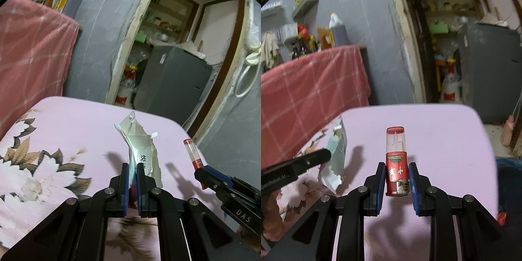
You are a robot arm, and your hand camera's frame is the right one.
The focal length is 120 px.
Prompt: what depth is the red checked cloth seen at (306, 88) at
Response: Approximately 30.2 cm.

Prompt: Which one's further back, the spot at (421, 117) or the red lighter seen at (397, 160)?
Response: The spot at (421, 117).

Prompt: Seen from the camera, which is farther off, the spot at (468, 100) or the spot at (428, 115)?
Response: The spot at (468, 100).

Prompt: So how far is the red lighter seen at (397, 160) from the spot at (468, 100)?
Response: Approximately 110.9 cm.

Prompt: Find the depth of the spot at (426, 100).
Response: Approximately 66.8 cm.

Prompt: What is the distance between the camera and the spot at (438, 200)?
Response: Approximately 6.2 cm.

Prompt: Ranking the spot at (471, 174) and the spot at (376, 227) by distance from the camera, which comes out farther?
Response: The spot at (471, 174).

